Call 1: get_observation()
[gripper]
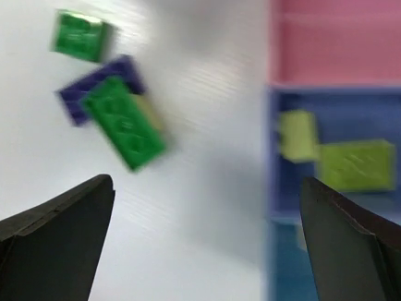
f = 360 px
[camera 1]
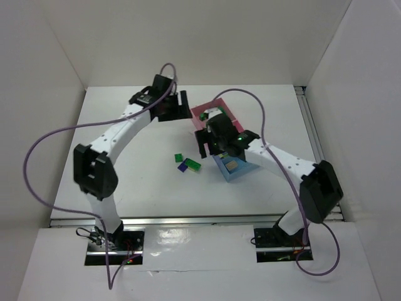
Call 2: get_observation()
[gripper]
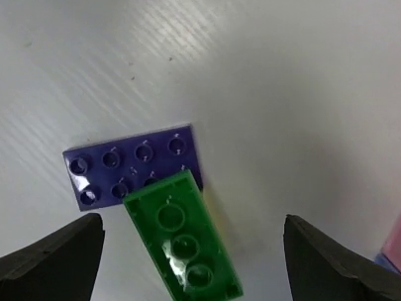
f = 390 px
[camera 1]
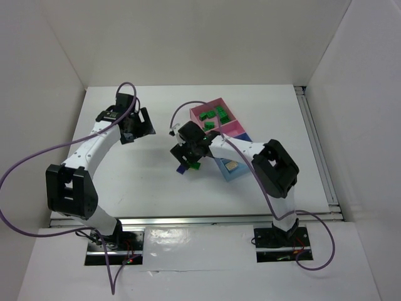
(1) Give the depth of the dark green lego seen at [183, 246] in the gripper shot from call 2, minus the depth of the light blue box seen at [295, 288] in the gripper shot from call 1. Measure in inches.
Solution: -3.5 inches
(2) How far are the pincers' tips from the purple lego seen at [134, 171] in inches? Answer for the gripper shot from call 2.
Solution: About 2.1 inches
